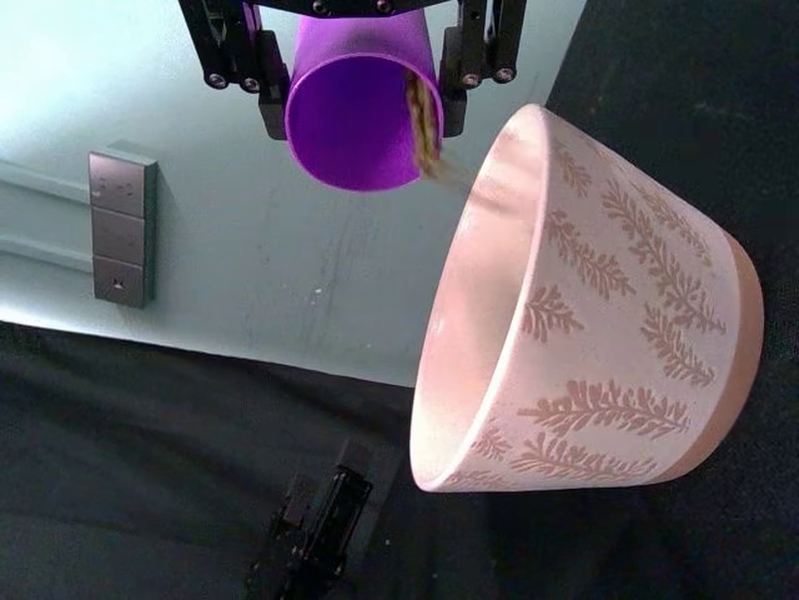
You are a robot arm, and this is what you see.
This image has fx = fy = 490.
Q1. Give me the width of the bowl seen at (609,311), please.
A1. around 9.6 cm

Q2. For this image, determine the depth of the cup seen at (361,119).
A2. around 17.3 cm

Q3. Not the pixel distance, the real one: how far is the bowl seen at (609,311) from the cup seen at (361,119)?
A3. around 10.7 cm

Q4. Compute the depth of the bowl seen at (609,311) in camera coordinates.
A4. around 11.8 cm

